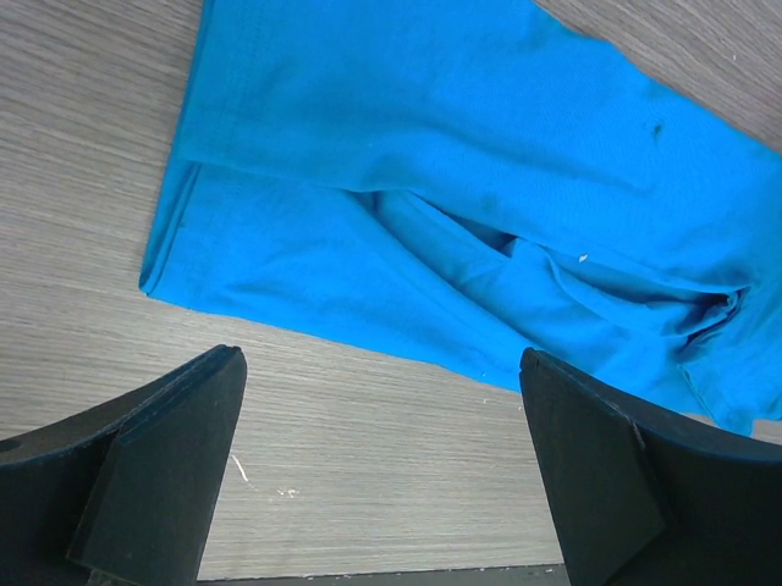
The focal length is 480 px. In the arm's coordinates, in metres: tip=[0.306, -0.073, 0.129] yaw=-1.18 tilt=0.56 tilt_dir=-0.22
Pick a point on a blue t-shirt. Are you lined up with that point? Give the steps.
Blue t-shirt: at (464, 208)
Going straight down, the gripper lands at: (309, 245)
Error right in the image ≈ 0.085 m
Error up in the image ≈ 0.012 m
Image right, in the arm's axes = (cos(yaw), sin(yaw)) = (cos(-1.18), sin(-1.18)) = (0.381, -0.925)
Image up, in the arm's axes = (-sin(yaw), cos(yaw)) = (0.925, 0.381)
Move = error right × image right + error up × image up = 0.085 × (0.381, -0.925) + 0.012 × (0.925, 0.381) = (0.043, -0.074) m
Target = tip + move = (0.306, -0.073) + (0.043, -0.074) = (0.349, -0.147) m
Length of the move = √(0.043² + (-0.074)²) = 0.086 m
Lined up (within 0.02 m)? 0.086 ≥ 0.02, so no
